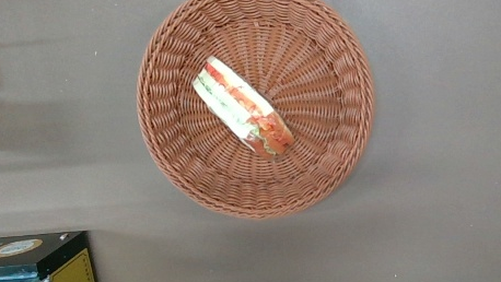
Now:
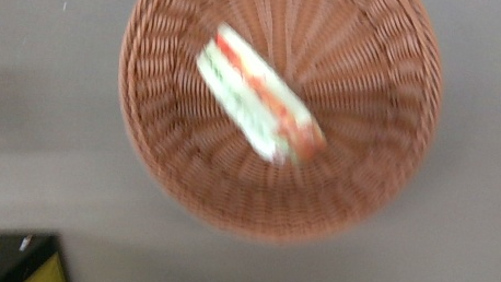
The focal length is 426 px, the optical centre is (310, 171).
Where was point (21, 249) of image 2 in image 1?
[61, 239]
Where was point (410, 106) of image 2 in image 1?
[354, 106]
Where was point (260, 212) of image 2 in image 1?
[247, 200]
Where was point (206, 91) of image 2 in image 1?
[201, 107]
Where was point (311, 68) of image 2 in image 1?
[278, 84]
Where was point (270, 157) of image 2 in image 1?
[245, 140]
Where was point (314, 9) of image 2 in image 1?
[277, 41]
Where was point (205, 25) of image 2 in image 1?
[198, 59]
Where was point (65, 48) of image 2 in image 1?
[95, 83]
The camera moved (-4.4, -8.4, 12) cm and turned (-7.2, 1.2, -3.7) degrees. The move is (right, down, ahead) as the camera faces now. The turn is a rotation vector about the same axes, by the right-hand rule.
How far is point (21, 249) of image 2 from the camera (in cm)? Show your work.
In image 1: (61, 239)
Lens distortion: small
With the camera's turn undone = (61, 239) rotated by (7.2, -1.2, 3.7) degrees = (49, 169)
Disparity in y = 169 − 249 = -80 px
Pixels from centre = 169 − 171 = -2 px
Depth = (focal length × move down − pixels from centre × move ahead) / disparity = (426 × (-8.4) − (-2) × 12) / (-80) = (-3578.4 − (-24)) / (-80) = -3554.4 / (-80) = 44.4 cm
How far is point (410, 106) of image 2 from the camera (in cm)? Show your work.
In image 1: (354, 106)
Lens distortion: small
With the camera's turn undone = (354, 106) rotated by (7.2, -1.2, 3.7) degrees = (352, 53)
Disparity in x = 352 − 410 = -58 px
Pixels from centre = 352 − 310 = 42 px
Depth = (focal length × move right − pixels from centre × move ahead) / disparity = (426 × (-4.4) − 42 × 12) / (-58) = (-1874.4 − 504) / (-58) = -2378.4 / (-58) = 41.0 cm
